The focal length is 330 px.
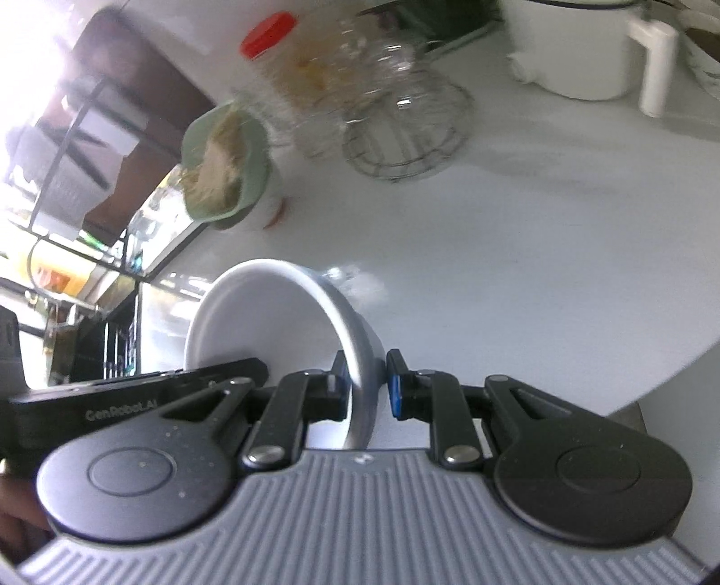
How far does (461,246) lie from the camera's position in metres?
0.30

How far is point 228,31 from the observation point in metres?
0.36

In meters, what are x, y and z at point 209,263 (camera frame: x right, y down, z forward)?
(-0.246, -0.025, 0.479)

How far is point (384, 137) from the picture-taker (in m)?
0.39

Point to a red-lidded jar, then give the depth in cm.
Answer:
(288, 59), 34.7 cm

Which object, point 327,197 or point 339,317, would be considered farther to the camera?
point 327,197

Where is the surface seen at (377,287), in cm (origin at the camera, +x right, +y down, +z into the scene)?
(1.0, 0.8, 32.7)

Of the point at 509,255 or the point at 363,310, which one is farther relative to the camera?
the point at 363,310

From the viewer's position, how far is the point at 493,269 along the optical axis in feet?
0.92

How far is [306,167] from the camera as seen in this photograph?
0.44 meters

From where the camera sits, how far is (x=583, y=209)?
0.25m

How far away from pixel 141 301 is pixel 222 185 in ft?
1.32

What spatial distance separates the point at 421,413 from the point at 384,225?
0.27 meters

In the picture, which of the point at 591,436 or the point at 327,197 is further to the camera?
the point at 327,197

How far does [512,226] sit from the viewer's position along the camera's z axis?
28.2 centimetres

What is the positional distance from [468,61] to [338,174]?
0.24 m

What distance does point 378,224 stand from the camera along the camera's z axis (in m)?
0.35

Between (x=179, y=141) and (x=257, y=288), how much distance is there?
373mm
